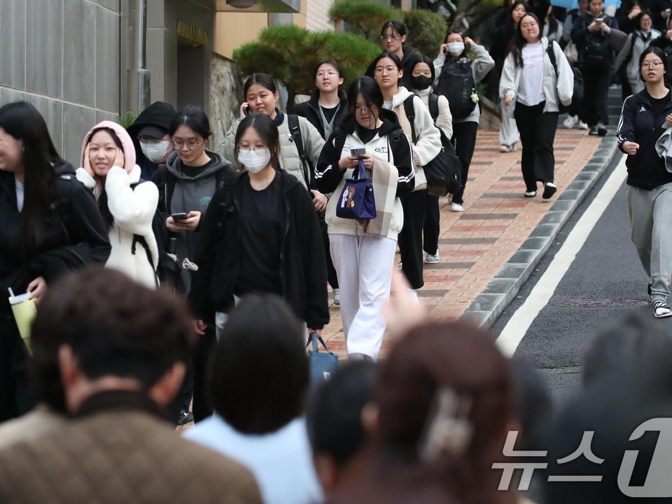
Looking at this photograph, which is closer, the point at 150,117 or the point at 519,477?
the point at 519,477

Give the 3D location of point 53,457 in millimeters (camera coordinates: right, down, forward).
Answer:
(-551, 400, 4820)

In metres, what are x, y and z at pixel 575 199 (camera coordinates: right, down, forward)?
(2.93, -0.65, 30.29)

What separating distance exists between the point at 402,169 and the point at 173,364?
10.9 meters

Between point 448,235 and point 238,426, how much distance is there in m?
20.8

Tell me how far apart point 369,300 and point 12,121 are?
4924mm

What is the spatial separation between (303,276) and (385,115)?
11.0 ft

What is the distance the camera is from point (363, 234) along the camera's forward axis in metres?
15.8

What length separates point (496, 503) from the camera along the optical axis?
4.32 m

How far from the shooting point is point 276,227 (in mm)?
13014

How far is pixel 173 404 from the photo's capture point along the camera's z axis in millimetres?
12510

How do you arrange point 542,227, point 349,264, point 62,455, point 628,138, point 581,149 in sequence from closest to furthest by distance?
point 62,455, point 349,264, point 628,138, point 542,227, point 581,149

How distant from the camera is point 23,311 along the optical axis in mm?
10990

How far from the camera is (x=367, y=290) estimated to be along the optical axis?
15.7m

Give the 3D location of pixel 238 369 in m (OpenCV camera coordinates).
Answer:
(-0.24, 0.29, 6.04)

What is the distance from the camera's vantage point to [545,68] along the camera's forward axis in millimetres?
28877

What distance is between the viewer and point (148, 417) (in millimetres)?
5001

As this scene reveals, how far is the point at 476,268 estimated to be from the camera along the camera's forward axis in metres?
23.2

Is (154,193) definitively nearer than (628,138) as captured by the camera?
Yes

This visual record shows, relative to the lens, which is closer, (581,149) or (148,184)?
(148,184)

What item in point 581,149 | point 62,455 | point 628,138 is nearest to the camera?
point 62,455

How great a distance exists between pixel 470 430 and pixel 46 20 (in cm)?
1928

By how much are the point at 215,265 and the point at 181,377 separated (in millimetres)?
7632
